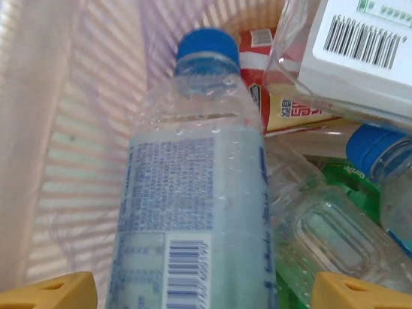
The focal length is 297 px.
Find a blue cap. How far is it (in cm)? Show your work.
Position in the image: (207, 43)
Edge pixels: (180, 41), (238, 53)
Apparent span = √((238 - 180)² + (53 - 41)²) = 59 px
Physical span ≈ 2.9 cm
Distance = focal length · physical span / apparent span = 297 · 2.9 / 59 = 14.6 cm
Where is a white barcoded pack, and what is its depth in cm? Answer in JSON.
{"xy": [384, 45], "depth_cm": 11.4}
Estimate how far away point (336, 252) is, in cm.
14.3
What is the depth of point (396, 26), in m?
0.11
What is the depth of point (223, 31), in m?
0.14
